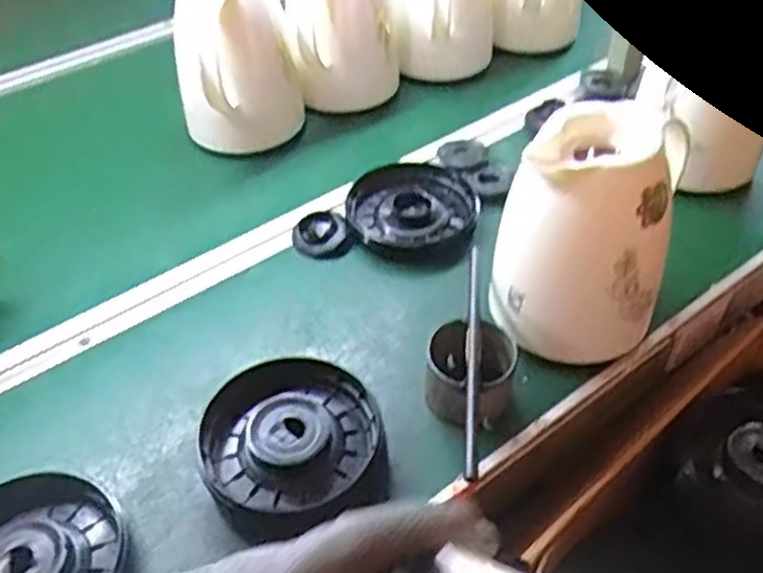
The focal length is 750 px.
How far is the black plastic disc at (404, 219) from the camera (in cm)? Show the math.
Edges: (344, 212), (480, 212)
Physical span ≈ 14.2 cm
Span in pixels = 480 - 344 = 136 px
Depth = focal length * physical span / span in pixels = 750 * 14.2 / 136 = 78.3 cm
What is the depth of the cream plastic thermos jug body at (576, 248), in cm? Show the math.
Edges: (612, 100), (557, 362)
Physical span ≈ 22.4 cm
Span in pixels = sqrt((612 - 557)^2 + (362 - 100)^2) = 268 px
Depth = focal length * physical span / span in pixels = 750 * 22.4 / 268 = 62.7 cm
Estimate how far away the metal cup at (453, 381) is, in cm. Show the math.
Edges: (463, 319), (463, 427)
Physical span ≈ 8.8 cm
Span in pixels = 427 - 319 = 108 px
Depth = focal length * physical span / span in pixels = 750 * 8.8 / 108 = 61.1 cm
